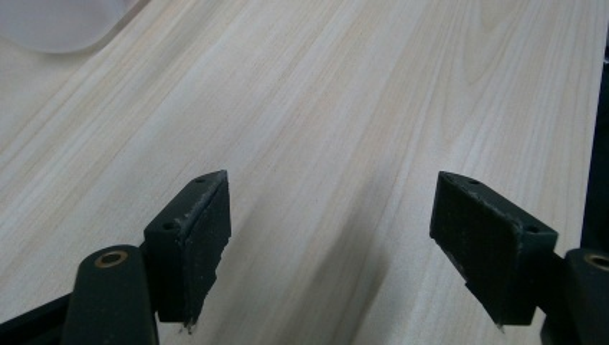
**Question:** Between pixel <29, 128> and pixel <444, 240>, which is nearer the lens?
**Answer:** Pixel <444, 240>.

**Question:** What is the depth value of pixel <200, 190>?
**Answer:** 8 cm.

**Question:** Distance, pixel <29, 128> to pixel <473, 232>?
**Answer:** 16 cm.

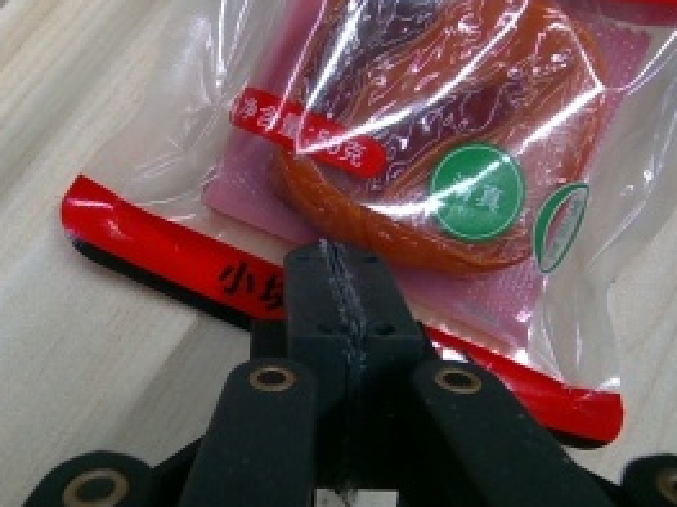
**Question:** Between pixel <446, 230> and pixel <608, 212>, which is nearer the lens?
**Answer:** Pixel <446, 230>.

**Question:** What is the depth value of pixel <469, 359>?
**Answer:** 10 cm.

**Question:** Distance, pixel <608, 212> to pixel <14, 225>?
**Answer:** 13 cm.

